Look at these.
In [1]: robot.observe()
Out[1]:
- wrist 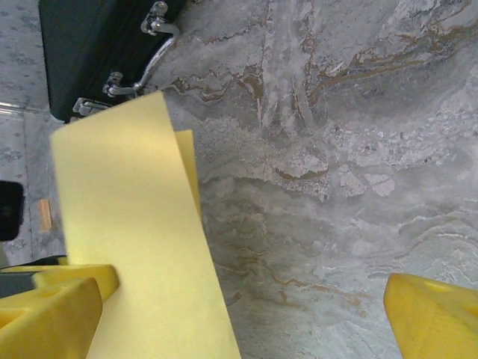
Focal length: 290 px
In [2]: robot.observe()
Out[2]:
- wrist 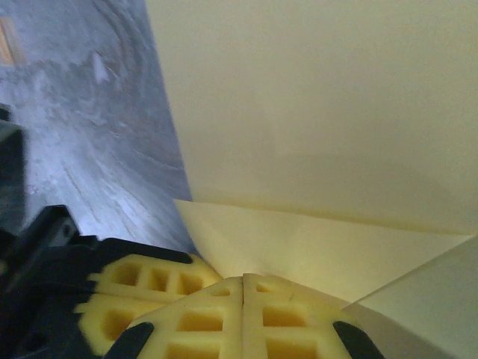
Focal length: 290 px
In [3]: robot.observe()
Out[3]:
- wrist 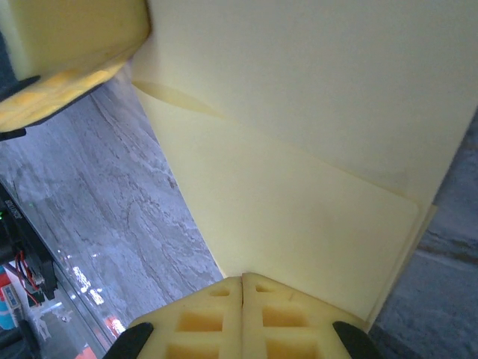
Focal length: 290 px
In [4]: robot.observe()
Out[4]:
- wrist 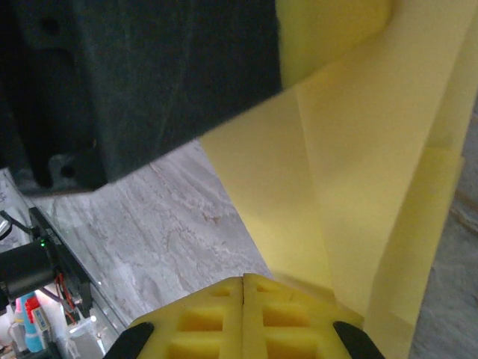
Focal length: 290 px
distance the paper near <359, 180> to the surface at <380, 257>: 2.5 centimetres.
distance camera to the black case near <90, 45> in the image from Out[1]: 28.2 centimetres.
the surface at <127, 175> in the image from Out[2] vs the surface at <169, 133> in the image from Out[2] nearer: The surface at <169, 133> in the image from Out[2].
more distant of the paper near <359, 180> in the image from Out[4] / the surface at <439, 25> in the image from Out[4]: The paper near <359, 180> in the image from Out[4].
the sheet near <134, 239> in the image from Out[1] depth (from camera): 17.2 centimetres.
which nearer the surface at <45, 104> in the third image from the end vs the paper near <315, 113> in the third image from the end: The paper near <315, 113> in the third image from the end.
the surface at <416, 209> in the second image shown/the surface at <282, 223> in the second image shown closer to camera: The surface at <416, 209> in the second image shown.
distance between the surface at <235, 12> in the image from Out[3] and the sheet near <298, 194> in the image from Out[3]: 4.6 centimetres.
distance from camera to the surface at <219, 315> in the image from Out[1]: 16.4 centimetres.
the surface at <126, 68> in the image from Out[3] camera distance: 10.6 centimetres.
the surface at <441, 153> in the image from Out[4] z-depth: 7.2 centimetres.
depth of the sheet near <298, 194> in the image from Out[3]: 7.1 centimetres.
